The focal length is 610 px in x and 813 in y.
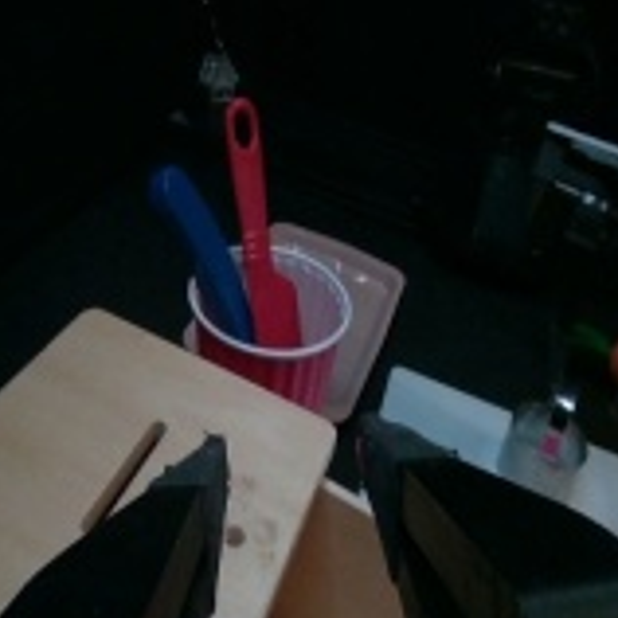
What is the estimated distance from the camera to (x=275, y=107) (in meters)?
0.923

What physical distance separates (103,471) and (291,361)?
5.42 inches

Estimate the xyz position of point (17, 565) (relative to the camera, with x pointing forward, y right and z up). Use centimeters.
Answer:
(23.1, -11.5, -7.6)

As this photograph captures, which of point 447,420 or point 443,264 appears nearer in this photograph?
point 447,420

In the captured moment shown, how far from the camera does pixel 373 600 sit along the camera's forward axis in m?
0.322

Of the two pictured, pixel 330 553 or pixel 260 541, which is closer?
pixel 260 541

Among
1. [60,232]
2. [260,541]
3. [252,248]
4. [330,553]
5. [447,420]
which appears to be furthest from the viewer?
[60,232]

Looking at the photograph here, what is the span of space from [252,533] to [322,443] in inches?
2.30

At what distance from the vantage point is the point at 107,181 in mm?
741

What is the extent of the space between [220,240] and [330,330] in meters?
0.092

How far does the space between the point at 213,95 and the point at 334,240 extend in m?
0.298

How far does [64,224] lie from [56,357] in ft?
1.277

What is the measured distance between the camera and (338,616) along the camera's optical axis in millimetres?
340

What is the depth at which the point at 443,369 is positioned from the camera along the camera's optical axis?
57.5 cm

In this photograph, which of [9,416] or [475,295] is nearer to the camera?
[9,416]

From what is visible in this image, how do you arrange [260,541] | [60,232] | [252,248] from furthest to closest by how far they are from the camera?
[60,232]
[252,248]
[260,541]

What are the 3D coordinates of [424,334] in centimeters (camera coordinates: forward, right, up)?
(60.9, 11.3, -1.9)

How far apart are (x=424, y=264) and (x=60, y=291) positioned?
1.278 feet

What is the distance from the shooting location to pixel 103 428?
0.942 ft

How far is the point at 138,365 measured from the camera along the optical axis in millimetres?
321

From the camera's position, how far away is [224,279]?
401 mm

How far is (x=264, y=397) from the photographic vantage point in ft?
1.054

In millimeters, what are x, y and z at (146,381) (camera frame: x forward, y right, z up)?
(313, -84, -28)
